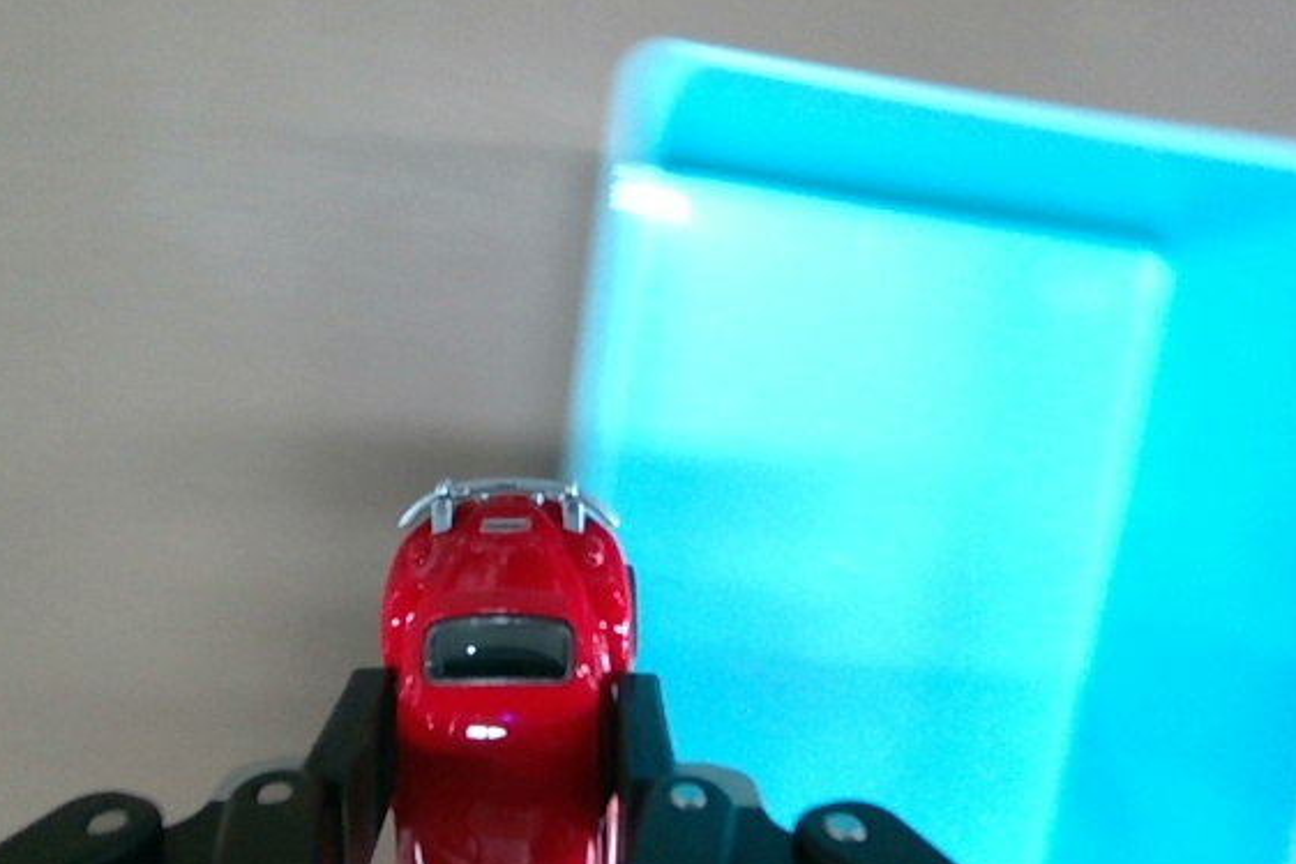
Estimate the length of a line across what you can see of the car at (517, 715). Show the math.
Actual span ≈ 3.5 cm
Opposite edges: (397, 715), (612, 715)
Span in the image = 612 - 397 = 215 px
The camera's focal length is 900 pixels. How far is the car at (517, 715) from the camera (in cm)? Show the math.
Distance from the camera = focal length · actual span / span in the image = 900 · 3.5 / 215 = 14.7 cm
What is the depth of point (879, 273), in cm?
35.1
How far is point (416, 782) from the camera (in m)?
0.14
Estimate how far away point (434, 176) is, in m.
0.34
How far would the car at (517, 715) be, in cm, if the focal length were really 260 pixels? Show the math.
Distance from the camera = focal length · actual span / span in the image = 260 · 3.5 / 215 = 4.2 cm
